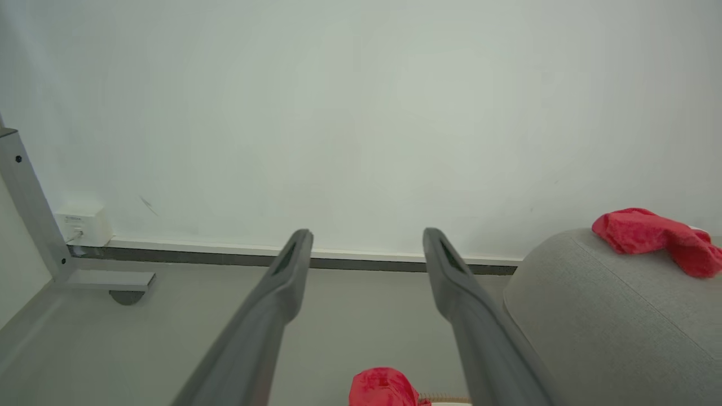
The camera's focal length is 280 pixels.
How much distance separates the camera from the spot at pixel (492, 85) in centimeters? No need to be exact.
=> 61 cm
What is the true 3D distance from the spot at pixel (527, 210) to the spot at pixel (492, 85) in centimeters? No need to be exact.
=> 40 cm
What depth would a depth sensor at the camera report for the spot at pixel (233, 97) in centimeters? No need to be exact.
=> 56 cm
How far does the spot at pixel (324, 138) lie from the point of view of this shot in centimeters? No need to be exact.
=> 63 cm
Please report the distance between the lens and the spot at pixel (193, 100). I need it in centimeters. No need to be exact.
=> 55 cm
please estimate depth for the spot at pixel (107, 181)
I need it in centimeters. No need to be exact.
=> 61 cm
